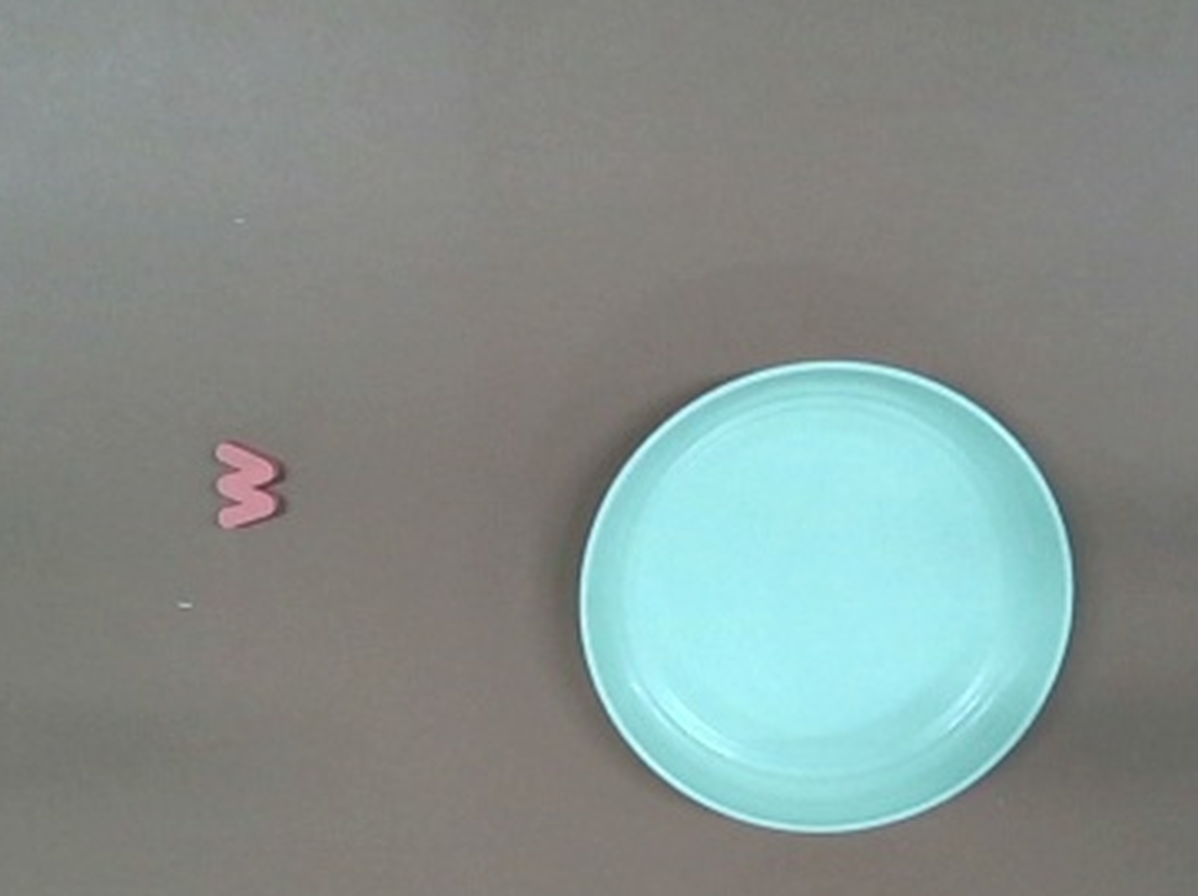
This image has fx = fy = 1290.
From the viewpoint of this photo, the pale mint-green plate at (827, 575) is 0.535 metres away.
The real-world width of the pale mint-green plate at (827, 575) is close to 0.196 metres.
